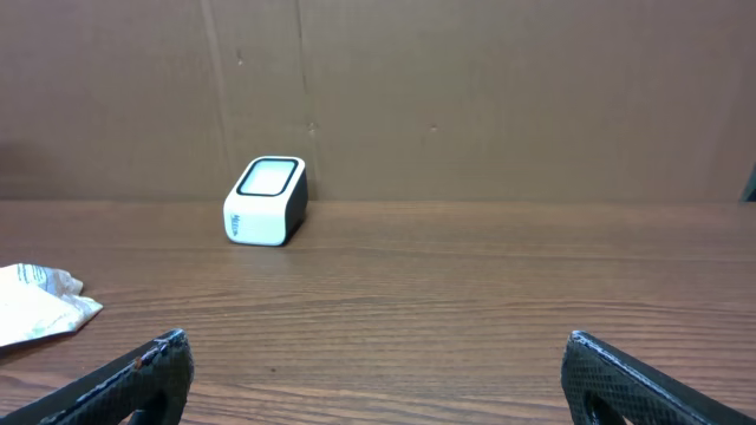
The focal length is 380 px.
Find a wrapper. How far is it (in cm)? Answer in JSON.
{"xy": [34, 300], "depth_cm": 36.4}
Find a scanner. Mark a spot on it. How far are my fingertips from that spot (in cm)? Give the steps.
Where the fingertips would meet: pixel (373, 351), depth ~ 9.5 cm
Scanner: pixel (266, 202), depth ~ 50.4 cm
Ahead = object depth - fingertip depth = 50.4 - 9.5 = 40.9 cm
Right of the fingertips ~ -14.2 cm
Down from the fingertips ~ -4.6 cm
Total distance = sqrt(ahead**2 + right**2 + down**2) = sqrt(40.9**2 + (-14.2)**2 + (-4.6)**2) = 43.5 cm
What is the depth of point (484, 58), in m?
0.546
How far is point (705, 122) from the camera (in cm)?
55.0
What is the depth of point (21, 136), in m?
0.676
